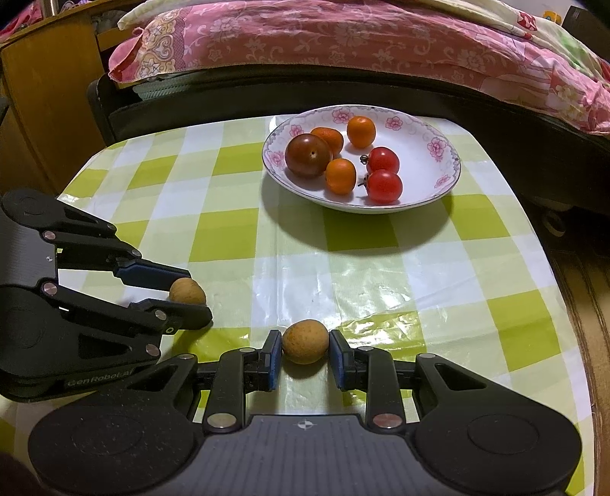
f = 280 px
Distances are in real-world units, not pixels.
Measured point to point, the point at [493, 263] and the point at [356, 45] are 0.295m apart.
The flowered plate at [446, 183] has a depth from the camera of 0.202m.
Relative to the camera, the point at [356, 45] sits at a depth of 0.265m.
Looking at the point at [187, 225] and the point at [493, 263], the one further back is the point at [187, 225].
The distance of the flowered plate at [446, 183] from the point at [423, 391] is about 0.182m.
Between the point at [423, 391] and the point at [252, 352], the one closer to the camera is the point at [423, 391].
